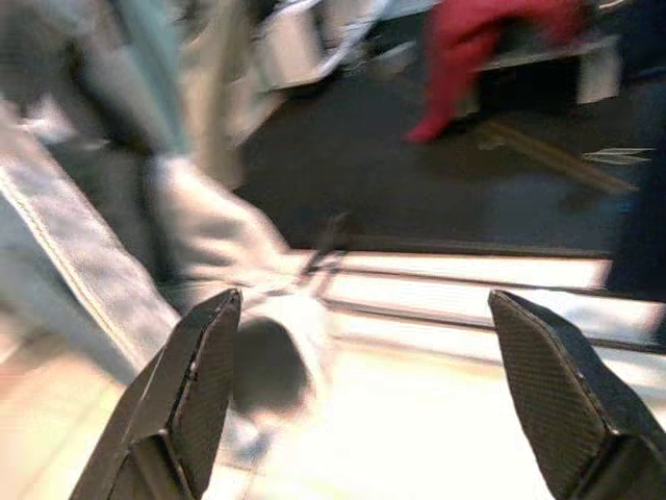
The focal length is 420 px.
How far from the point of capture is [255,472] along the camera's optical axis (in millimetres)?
855

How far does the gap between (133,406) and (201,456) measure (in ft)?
0.049

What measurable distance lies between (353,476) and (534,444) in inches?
32.24

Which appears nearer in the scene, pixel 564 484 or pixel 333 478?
pixel 564 484

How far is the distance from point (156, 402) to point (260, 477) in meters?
0.901

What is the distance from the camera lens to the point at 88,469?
67mm

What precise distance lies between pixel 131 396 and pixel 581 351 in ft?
0.277

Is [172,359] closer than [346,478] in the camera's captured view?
Yes

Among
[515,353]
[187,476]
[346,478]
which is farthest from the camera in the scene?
[346,478]

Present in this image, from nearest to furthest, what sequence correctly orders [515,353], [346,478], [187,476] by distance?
1. [187,476]
2. [515,353]
3. [346,478]

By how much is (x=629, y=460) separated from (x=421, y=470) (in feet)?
2.680

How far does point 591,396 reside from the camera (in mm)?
71

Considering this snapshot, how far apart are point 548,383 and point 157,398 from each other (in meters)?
0.073

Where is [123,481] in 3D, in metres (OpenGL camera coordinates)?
(-0.033, -0.037, -0.066)

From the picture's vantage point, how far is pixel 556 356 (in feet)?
0.266

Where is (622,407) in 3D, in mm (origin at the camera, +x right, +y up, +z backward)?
(48, -27, -69)

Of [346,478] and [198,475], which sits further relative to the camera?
[346,478]

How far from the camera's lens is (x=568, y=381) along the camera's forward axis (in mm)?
77

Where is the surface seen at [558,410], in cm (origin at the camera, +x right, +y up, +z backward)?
(4.3, -3.1, -7.9)

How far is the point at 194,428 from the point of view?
0.071 metres

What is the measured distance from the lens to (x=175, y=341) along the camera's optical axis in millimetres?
86

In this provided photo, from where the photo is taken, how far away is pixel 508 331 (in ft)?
0.338

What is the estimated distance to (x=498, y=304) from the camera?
0.109 metres
